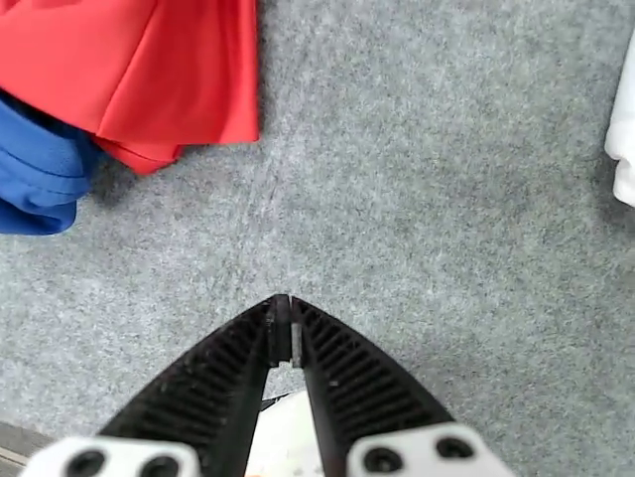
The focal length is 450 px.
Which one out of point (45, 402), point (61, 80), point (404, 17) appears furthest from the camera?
point (45, 402)

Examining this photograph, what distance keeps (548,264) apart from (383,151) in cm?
10.4

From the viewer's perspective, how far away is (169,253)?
24.5cm

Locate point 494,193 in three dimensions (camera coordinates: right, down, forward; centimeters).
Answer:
(9.5, -2.0, 22.8)

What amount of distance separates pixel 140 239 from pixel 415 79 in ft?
0.538

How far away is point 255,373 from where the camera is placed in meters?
0.107

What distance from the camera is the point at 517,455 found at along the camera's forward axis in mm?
259

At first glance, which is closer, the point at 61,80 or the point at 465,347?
the point at 61,80

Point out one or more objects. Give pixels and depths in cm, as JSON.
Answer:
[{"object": "bunched blue shirt", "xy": [35, 164], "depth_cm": 17.1}]

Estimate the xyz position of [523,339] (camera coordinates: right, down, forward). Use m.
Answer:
(0.117, 0.057, 0.244)

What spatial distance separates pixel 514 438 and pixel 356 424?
0.220 m

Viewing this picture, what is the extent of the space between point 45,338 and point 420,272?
0.217m

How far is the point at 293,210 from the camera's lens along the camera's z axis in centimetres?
23.5

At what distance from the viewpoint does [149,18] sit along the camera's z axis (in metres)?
0.157

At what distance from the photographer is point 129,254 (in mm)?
247

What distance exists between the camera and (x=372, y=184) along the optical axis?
230mm

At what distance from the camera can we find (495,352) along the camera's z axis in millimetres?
246

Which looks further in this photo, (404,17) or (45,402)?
(45,402)
